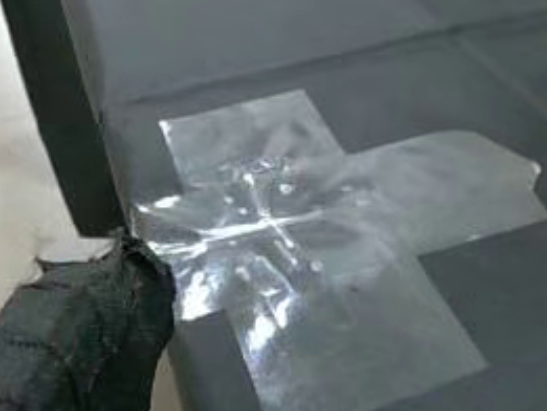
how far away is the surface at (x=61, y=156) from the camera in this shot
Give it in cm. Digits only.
101
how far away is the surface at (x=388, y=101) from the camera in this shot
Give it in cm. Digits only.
32
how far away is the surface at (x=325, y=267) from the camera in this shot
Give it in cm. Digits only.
25
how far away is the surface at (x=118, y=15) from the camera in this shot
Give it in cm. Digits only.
40
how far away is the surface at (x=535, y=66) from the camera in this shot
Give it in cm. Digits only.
33
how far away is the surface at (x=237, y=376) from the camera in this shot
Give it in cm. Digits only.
22
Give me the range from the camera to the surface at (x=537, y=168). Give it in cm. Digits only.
28
